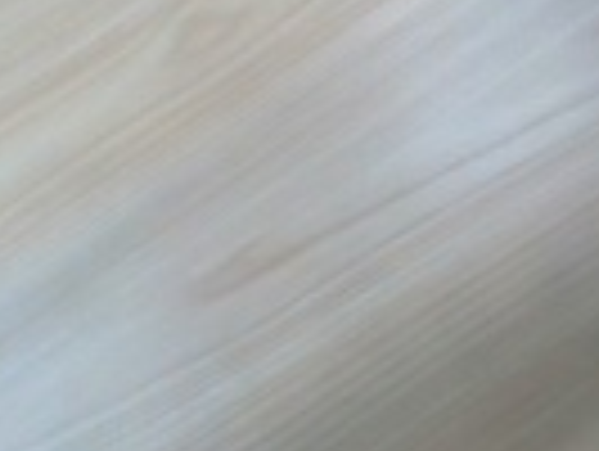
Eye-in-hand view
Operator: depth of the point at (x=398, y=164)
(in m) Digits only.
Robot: 0.235
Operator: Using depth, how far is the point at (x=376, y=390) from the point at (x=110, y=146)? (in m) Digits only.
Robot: 0.087
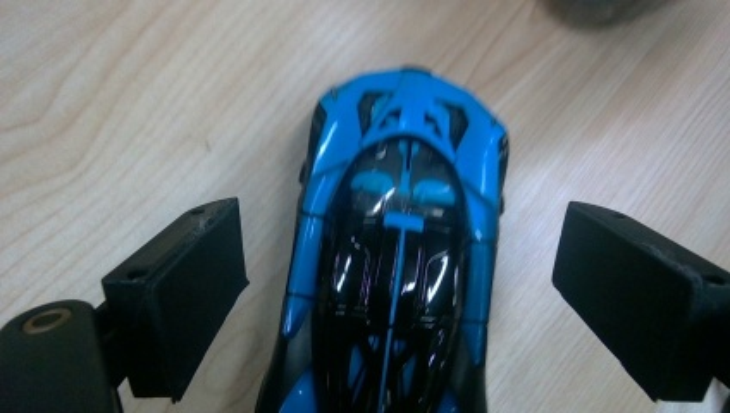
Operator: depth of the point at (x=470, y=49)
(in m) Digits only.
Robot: 0.159
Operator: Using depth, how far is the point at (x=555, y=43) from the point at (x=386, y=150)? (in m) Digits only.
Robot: 0.100
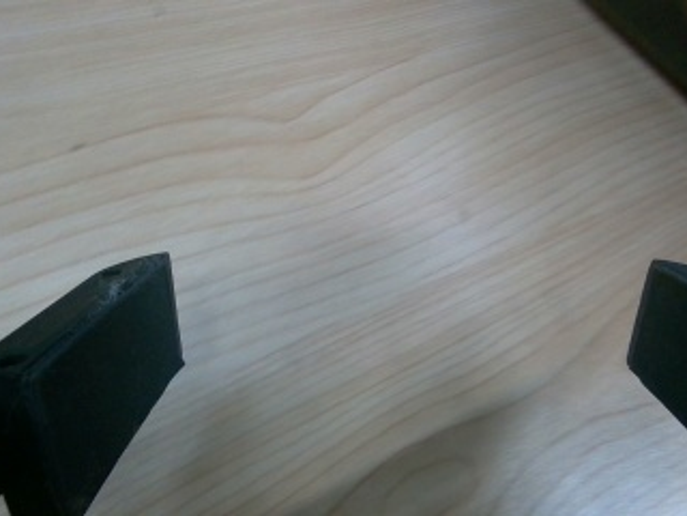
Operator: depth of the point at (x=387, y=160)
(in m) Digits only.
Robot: 0.155
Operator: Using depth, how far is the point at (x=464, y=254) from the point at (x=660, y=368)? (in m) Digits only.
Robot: 0.065
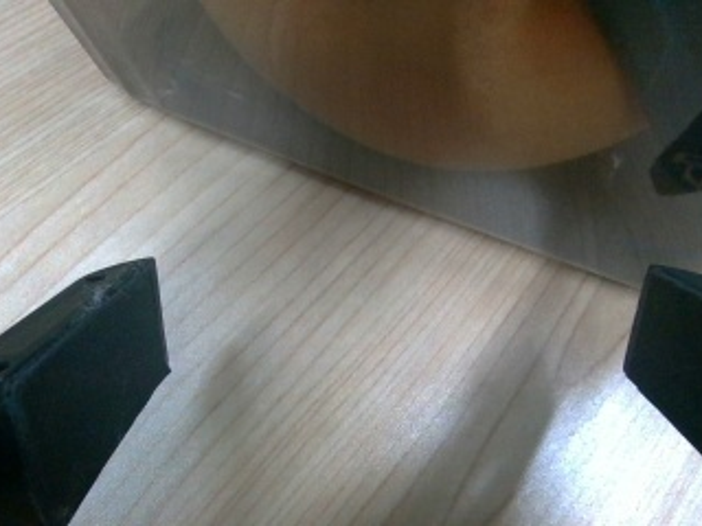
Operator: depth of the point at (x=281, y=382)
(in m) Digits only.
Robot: 0.112
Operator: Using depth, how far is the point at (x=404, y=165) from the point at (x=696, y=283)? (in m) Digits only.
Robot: 0.064
